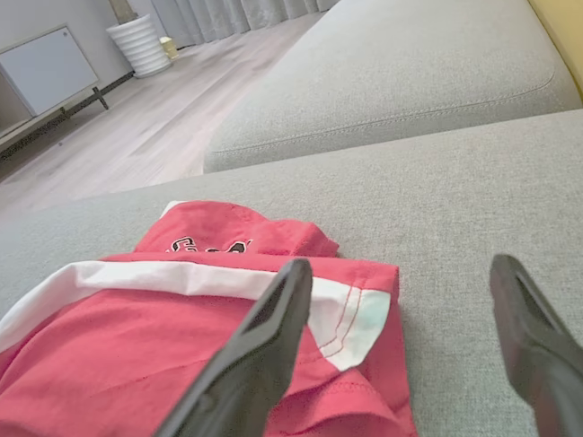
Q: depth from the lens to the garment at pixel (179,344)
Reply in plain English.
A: About 0.212 meters.
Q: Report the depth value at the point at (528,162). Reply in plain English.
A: About 0.297 meters.
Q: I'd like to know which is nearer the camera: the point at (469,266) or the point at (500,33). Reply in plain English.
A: It looks like the point at (469,266) is nearer.
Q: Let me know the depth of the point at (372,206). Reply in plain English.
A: It's about 0.320 meters away.
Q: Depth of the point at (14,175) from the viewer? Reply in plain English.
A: 2.462 meters from the camera.
